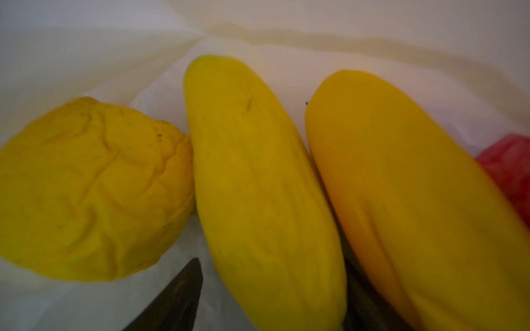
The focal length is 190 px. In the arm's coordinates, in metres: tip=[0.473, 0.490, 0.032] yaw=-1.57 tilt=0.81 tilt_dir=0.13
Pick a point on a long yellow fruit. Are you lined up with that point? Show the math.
Long yellow fruit: at (257, 186)
Going straight down, the gripper lands at: (268, 265)
Gap right in the picture ≈ 0.002 m
Gap up in the picture ≈ 0.031 m
Picture right, in the arm's axes = (cos(yaw), sin(yaw)) = (cos(-1.57), sin(-1.57)) = (0.001, -1.000)
Picture up, in the arm's axes = (-sin(yaw), cos(yaw)) = (1.000, 0.001)
Move = gap right · picture right + gap up · picture up = 0.002 · (0.001, -1.000) + 0.031 · (1.000, 0.001) = (0.031, -0.002) m
Target = tip + move = (0.473, 0.490) + (0.031, -0.002) = (0.504, 0.488) m
Distance to move = √(0.031² + (-0.002)²) = 0.031 m
Lined up (within 0.02 m)? 0.031 ≥ 0.02, so no
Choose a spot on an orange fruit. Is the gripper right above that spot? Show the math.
Orange fruit: at (416, 200)
Going straight down, the gripper lands at: (268, 265)
Gap right in the picture ≈ 0.057 m
Gap up in the picture ≈ 0.027 m
Picture right, in the arm's axes = (cos(yaw), sin(yaw)) = (cos(-1.57), sin(-1.57)) = (0.001, -1.000)
Picture up, in the arm's axes = (-sin(yaw), cos(yaw)) = (1.000, 0.001)
Move = gap right · picture right + gap up · picture up = 0.057 · (0.001, -1.000) + 0.027 · (1.000, 0.001) = (0.027, -0.057) m
Target = tip + move = (0.473, 0.490) + (0.027, -0.057) = (0.500, 0.433) m
Distance to move = √(0.027² + (-0.057)²) = 0.063 m
Lined up (within 0.02 m)? 0.063 ≥ 0.02, so no
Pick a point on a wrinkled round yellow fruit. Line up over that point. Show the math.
Wrinkled round yellow fruit: at (92, 189)
Going straight down, the gripper lands at: (268, 265)
Gap right in the picture ≈ -0.054 m
Gap up in the picture ≈ 0.029 m
Picture right, in the arm's axes = (cos(yaw), sin(yaw)) = (cos(-1.57), sin(-1.57)) = (0.001, -1.000)
Picture up, in the arm's axes = (-sin(yaw), cos(yaw)) = (1.000, 0.001)
Move = gap right · picture right + gap up · picture up = -0.054 · (0.001, -1.000) + 0.029 · (1.000, 0.001) = (0.029, 0.054) m
Target = tip + move = (0.473, 0.490) + (0.029, 0.054) = (0.502, 0.544) m
Distance to move = √(0.029² + 0.054²) = 0.061 m
Lined up before moving (within 0.02 m)? 0.061 ≥ 0.02, so no
